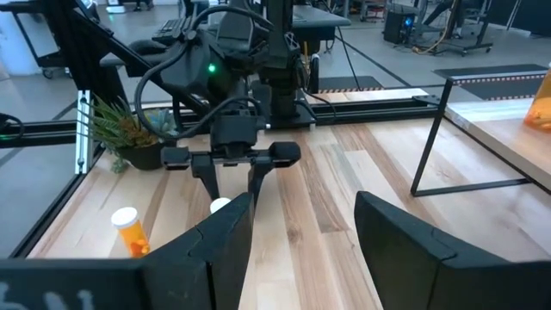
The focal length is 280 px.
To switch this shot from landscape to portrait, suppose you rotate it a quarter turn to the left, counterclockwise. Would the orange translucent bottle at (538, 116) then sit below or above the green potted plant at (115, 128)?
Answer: Above.
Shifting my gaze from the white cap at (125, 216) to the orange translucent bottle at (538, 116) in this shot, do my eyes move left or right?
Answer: Right.
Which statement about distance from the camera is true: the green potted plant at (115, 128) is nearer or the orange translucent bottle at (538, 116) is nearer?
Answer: The orange translucent bottle is nearer.
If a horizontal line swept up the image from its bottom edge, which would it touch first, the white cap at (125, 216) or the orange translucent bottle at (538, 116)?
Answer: The white cap.
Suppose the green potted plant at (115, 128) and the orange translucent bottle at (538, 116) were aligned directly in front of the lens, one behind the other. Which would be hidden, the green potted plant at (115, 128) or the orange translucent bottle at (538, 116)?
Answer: The green potted plant.
